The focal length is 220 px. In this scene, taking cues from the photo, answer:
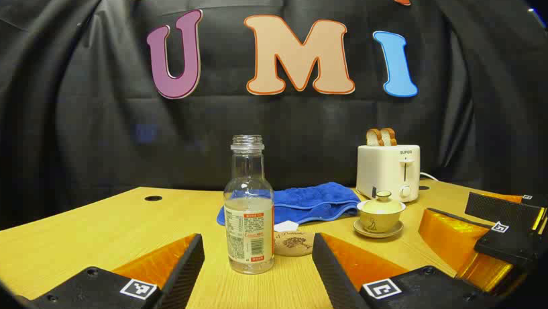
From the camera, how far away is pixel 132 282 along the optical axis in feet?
0.21

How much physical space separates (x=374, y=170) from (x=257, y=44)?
20.99 inches

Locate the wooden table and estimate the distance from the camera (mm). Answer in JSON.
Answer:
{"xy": [97, 234], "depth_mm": 277}

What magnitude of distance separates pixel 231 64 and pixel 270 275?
615 millimetres

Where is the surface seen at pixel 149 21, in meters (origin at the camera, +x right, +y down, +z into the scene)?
(-0.452, -0.556, 0.550)

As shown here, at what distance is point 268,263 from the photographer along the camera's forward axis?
24.8cm

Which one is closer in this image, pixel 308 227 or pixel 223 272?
pixel 223 272

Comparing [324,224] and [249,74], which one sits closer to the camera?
[324,224]

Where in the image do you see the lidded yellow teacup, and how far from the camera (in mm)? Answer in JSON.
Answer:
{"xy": [381, 213], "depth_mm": 296}

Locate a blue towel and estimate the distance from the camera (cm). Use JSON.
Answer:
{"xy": [315, 201], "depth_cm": 48.0}

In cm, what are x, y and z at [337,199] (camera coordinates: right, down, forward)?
(14.8, 11.9, 47.7)

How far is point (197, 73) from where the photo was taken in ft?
1.72

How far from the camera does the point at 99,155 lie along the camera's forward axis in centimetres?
60.1

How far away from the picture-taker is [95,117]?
582mm

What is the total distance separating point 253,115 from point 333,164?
306mm

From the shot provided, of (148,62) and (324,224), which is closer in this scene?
(324,224)

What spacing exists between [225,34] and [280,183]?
0.57m

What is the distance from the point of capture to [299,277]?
231mm

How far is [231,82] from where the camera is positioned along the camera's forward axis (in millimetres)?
602

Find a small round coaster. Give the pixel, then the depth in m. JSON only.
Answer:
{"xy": [294, 242], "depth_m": 0.317}

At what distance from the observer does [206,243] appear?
0.32 metres
